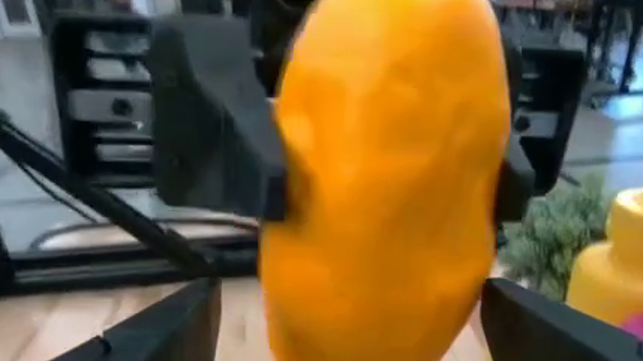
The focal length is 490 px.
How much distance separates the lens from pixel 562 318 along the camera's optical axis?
0.083 m

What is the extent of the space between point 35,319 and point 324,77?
52.4 cm

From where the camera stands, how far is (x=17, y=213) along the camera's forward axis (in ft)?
8.566

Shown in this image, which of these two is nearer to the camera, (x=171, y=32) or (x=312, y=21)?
(x=312, y=21)

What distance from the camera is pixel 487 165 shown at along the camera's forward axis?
0.319 ft

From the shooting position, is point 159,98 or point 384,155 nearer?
point 384,155

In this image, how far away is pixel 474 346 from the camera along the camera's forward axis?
1.454 feet

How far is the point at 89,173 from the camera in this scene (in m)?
0.166

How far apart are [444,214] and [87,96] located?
11.8cm

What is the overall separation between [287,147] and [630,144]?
13.161ft

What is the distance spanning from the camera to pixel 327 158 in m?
0.092

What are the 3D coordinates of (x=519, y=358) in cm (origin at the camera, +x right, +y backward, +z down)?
(3.7, -9.0, 3.3)

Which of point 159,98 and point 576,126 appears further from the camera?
point 576,126

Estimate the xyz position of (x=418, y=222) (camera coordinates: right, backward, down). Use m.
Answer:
(0.018, -0.093, 0.008)

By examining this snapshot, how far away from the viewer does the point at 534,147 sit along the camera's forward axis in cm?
19.3

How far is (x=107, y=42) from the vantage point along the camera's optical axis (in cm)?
15.5

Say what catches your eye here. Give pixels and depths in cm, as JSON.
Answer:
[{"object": "fruit", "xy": [381, 198], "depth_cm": 8.9}]

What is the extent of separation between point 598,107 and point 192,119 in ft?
15.812
